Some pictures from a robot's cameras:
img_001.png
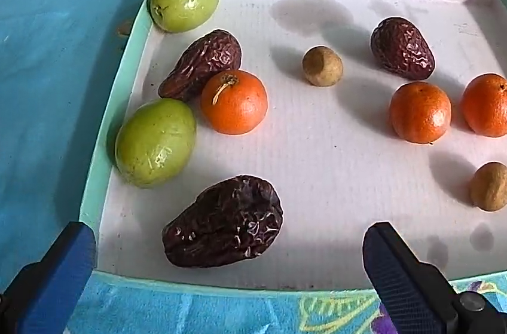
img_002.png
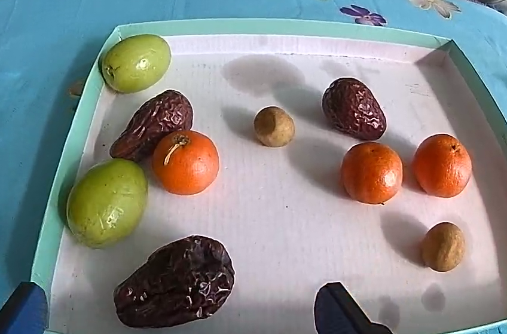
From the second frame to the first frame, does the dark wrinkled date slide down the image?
no

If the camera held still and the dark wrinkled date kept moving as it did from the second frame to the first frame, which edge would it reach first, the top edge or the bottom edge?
the top edge

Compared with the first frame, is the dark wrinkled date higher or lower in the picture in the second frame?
lower

